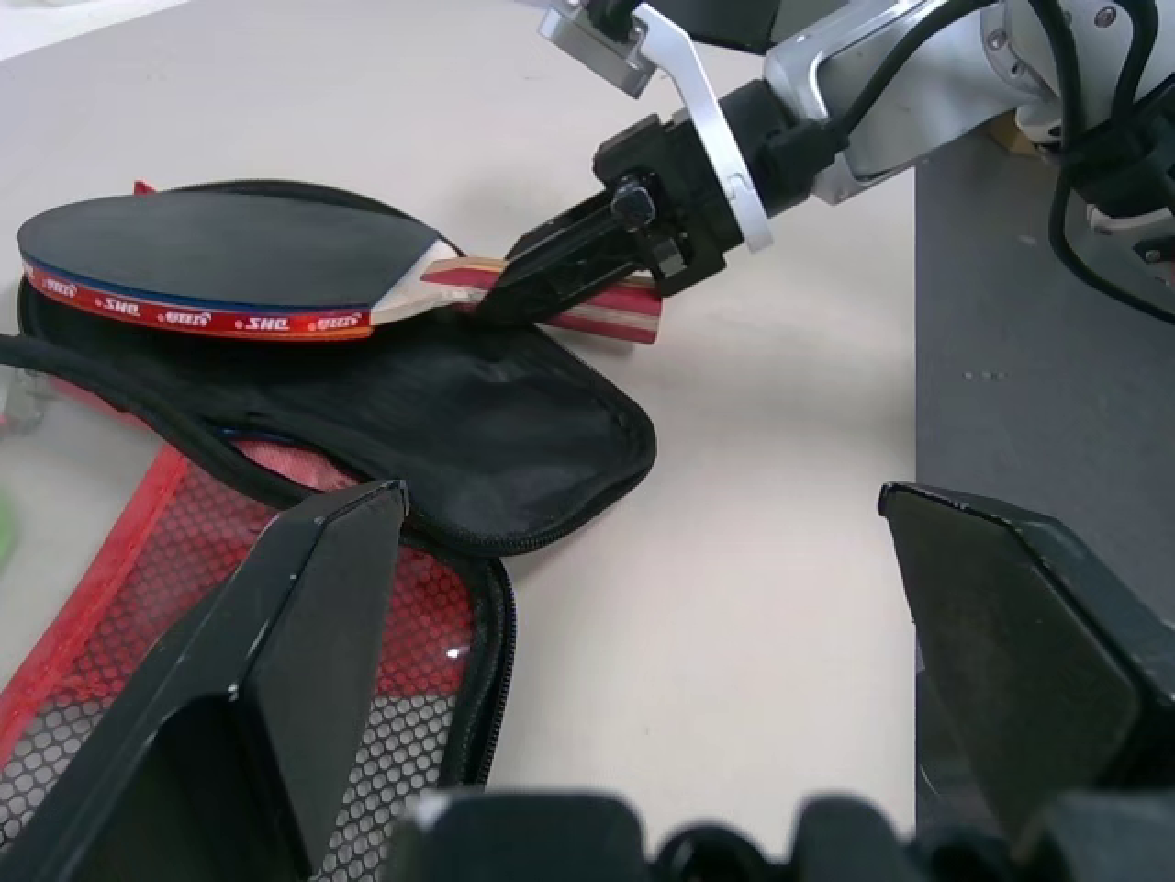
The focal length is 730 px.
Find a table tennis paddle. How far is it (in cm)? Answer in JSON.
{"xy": [357, 261], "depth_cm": 29.1}
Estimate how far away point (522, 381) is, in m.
0.282
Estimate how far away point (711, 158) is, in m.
0.238
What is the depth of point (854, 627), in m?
0.234
